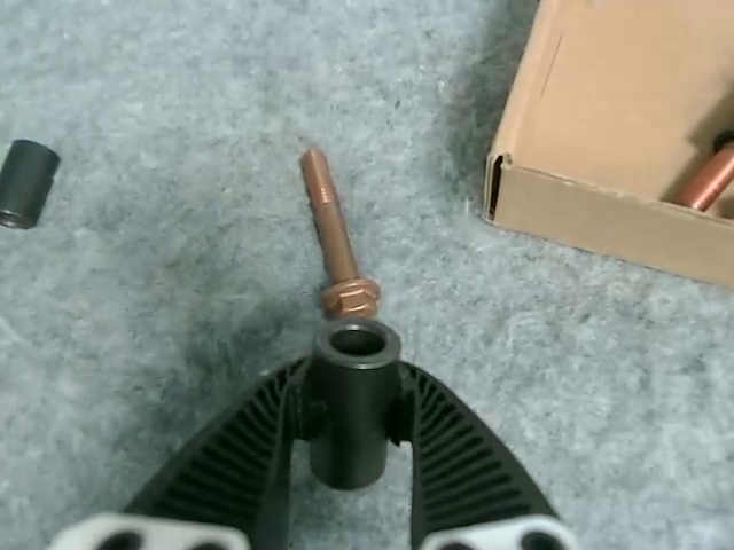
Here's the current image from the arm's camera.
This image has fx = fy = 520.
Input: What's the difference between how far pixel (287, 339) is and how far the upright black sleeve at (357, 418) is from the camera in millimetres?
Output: 68 mm
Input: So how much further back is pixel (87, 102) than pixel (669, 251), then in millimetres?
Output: 84 mm
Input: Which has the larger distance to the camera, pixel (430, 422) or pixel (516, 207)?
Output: pixel (516, 207)
